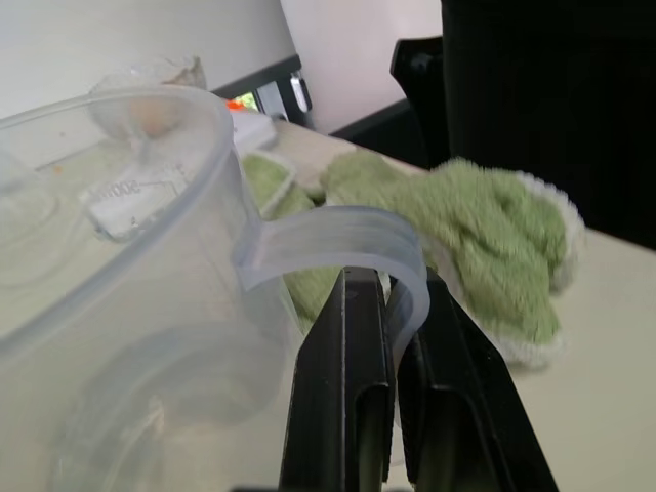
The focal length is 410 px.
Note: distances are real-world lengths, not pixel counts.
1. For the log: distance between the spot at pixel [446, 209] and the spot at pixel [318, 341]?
I'd say 13 centimetres.
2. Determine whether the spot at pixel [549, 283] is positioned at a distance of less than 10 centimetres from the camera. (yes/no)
No
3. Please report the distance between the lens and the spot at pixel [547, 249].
The camera is 17 centimetres from the spot at pixel [547, 249].
